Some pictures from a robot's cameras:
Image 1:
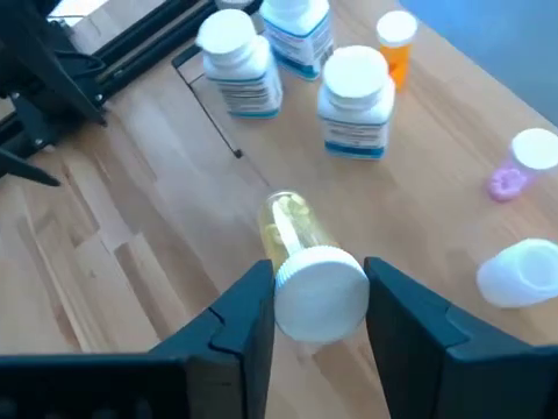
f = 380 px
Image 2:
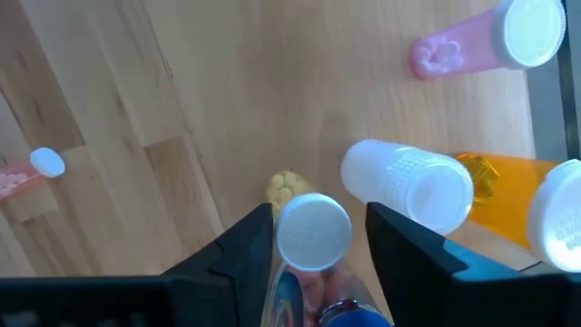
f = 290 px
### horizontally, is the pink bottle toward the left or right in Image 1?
right

